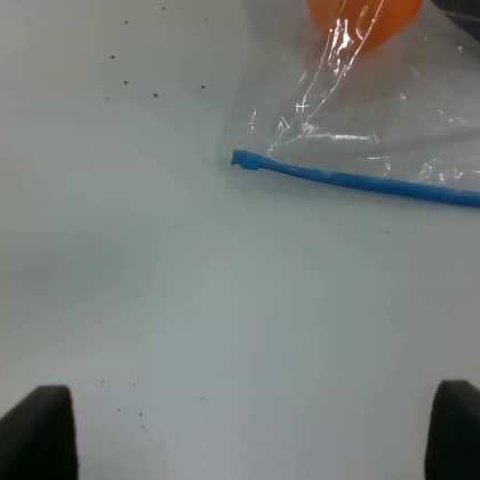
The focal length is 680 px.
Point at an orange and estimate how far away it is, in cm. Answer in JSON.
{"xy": [364, 11], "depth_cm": 43.4}
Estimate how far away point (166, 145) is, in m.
0.431
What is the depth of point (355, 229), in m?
0.418
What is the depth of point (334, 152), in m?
0.431
